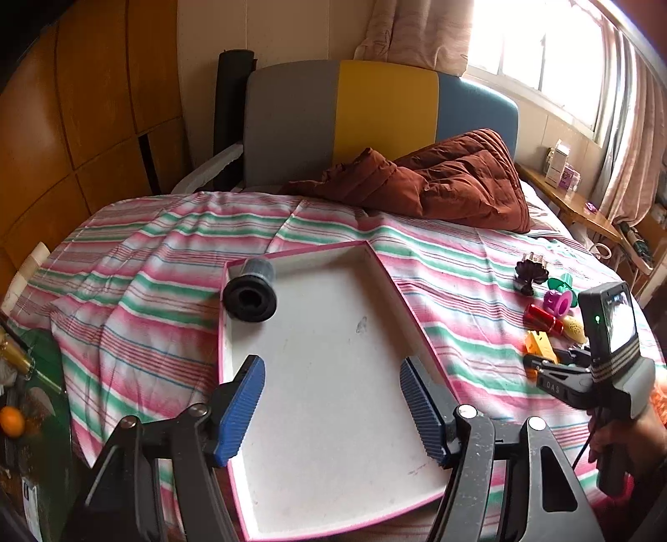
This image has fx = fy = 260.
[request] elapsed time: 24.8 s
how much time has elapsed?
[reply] 24.8 s have elapsed.
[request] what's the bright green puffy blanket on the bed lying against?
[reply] it's reddish brown, not green, and it's by the headboard
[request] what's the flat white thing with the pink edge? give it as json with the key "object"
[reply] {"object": "tray"}
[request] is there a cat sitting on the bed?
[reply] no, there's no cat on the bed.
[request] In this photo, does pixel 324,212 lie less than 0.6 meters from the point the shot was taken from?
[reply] Yep.
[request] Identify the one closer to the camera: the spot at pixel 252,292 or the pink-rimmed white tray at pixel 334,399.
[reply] The pink-rimmed white tray.
